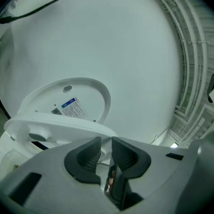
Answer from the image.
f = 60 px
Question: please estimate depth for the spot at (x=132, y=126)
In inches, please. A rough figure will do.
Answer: 26 in

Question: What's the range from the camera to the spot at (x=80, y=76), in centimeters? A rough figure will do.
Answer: 27 cm

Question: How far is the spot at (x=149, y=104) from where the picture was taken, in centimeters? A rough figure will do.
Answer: 60 cm

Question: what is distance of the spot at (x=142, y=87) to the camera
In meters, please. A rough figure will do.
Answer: 0.47 m

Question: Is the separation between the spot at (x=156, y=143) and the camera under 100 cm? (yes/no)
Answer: no

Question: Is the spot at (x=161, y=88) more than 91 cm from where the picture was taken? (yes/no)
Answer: no

